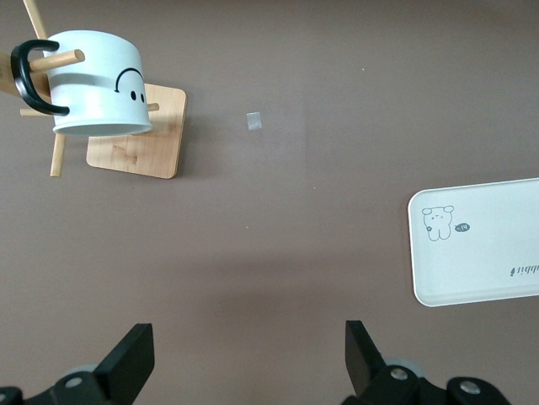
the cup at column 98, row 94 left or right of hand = Left
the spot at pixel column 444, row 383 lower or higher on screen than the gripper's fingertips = Lower
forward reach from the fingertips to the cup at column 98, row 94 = 14.7 centimeters
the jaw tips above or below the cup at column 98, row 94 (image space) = Below
